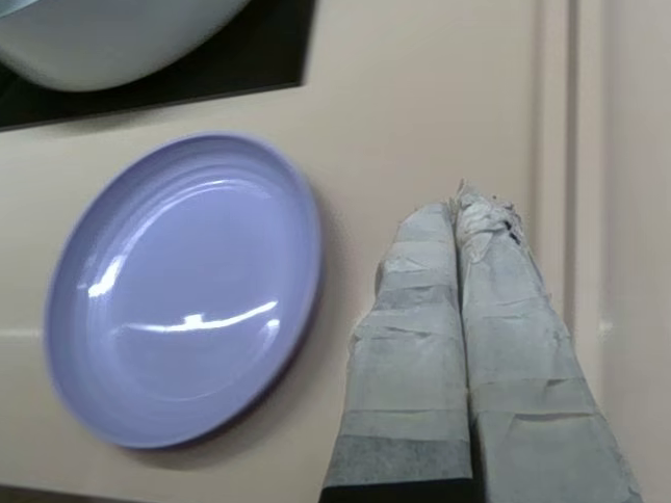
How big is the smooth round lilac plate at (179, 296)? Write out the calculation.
Actual span ≈ 19.3 cm
Edges: (86, 425), (281, 156)
Apparent span = sqrt((281 - 86)^2 + (425 - 156)^2) = 332 px
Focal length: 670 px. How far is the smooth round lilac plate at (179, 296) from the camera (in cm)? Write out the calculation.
Distance = focal length * actual span / apparent span = 670 * 19.3 / 332 = 38.9 cm
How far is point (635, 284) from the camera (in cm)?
32.0
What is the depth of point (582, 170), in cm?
34.0
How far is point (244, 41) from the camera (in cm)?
47.1
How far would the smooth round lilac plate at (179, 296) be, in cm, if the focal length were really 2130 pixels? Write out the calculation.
Distance = focal length * actual span / apparent span = 2130 * 19.3 / 332 = 123.8 cm
